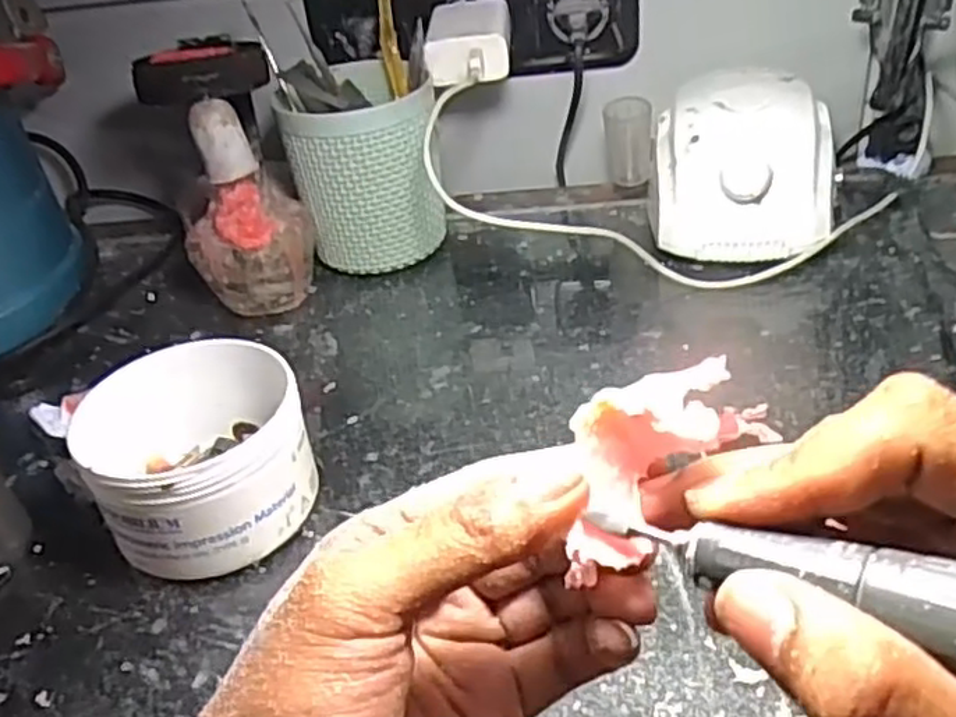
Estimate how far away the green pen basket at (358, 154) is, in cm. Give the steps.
Edges: (358, 61), (358, 274)
Real size ≈ 13.4 cm
Apparent size = 274 − 61 = 213 px
Focal length ≈ 880 px
Depth = focal length × real size ÷ apparent size = 880 × 13.4 ÷ 213 = 55.4 cm
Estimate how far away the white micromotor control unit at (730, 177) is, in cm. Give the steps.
Edges: (741, 68), (741, 262)
Real size ≈ 11.9 cm
Apparent size = 262 − 68 = 194 px
Depth = focal length × real size ÷ apparent size = 880 × 11.9 ÷ 194 = 54.0 cm
